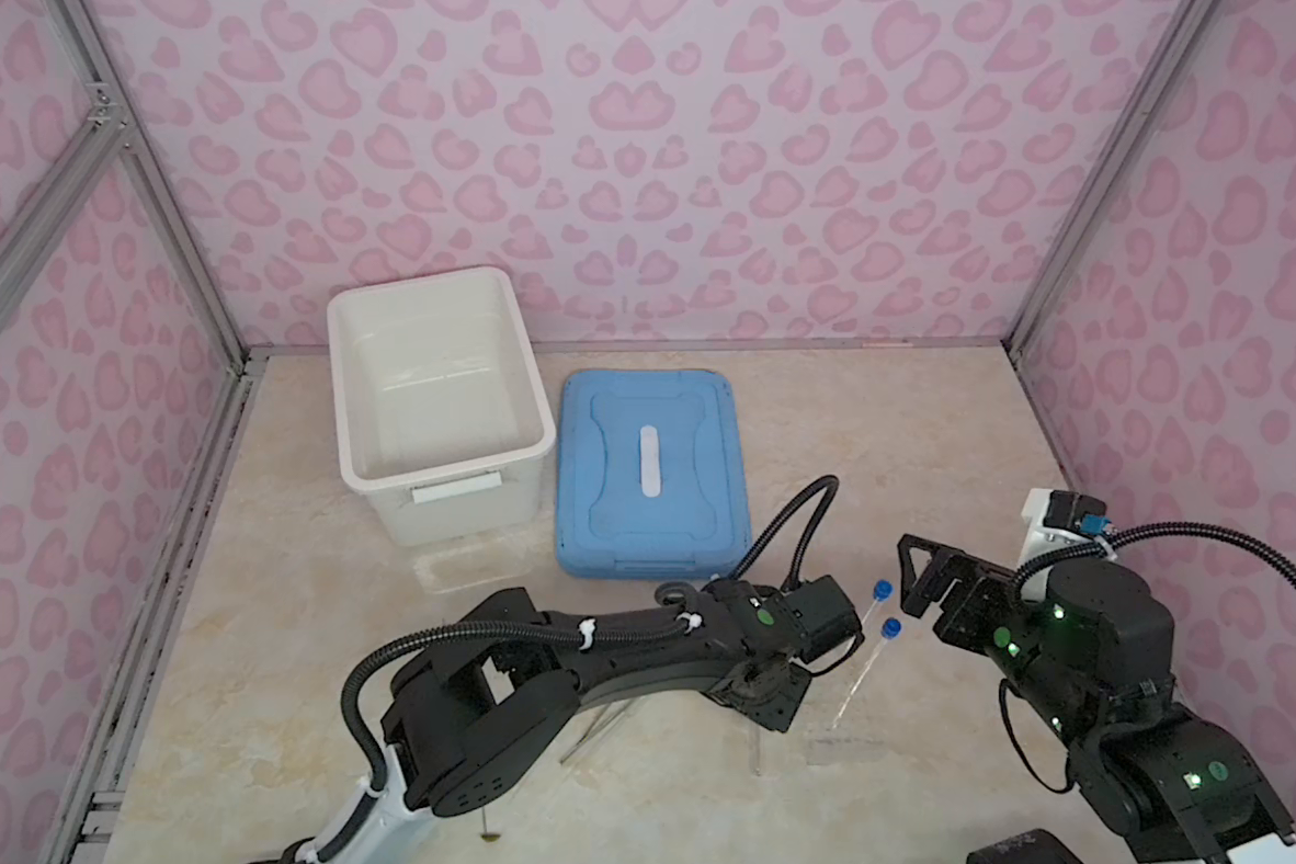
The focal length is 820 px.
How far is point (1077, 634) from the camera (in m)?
0.522
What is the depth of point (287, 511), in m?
1.058
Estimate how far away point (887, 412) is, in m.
1.156
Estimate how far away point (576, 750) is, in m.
0.856
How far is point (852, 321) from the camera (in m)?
1.240
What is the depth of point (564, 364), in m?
1.222
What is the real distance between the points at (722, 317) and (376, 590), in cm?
63.2
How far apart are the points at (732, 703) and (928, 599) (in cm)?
23.8
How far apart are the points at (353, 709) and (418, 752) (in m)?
0.055
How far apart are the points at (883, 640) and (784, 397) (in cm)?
46.0
